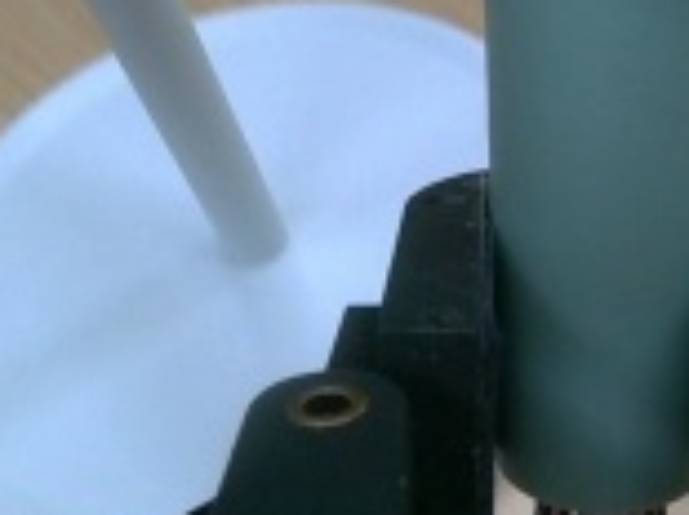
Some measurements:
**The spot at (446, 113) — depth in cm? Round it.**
32

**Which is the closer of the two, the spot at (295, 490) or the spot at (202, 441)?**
spot at (295, 490)

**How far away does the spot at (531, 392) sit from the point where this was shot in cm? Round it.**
9

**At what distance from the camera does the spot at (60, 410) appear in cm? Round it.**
29

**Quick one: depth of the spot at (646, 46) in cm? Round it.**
7

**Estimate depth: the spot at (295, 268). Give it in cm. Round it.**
30

